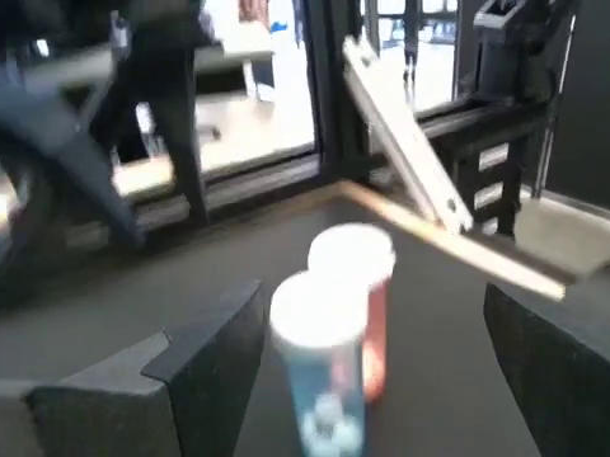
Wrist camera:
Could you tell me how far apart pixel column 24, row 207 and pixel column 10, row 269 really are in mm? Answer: Around 37 mm.
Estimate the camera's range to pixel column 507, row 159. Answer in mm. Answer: It's about 422 mm away.
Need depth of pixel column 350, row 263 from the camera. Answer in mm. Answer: Its depth is about 131 mm.
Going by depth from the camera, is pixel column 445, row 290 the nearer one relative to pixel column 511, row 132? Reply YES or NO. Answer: YES
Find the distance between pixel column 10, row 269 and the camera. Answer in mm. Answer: Depth: 237 mm.
